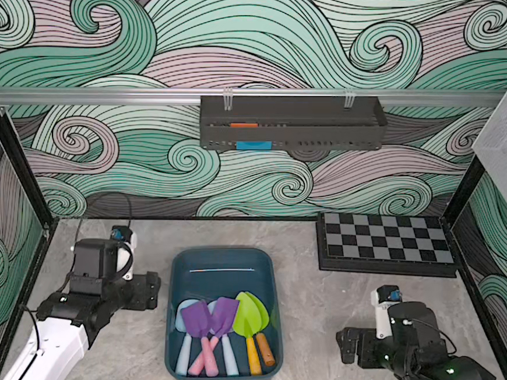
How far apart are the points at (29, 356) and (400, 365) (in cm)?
53.2
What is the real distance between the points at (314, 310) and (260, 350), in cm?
18.4
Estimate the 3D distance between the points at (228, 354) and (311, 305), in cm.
25.0
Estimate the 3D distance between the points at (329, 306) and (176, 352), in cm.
38.7
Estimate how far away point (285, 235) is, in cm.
120.0
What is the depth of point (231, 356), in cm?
93.2
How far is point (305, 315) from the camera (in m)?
1.034
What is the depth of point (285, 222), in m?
1.235
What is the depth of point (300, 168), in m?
1.157
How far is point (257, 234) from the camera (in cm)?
120.7
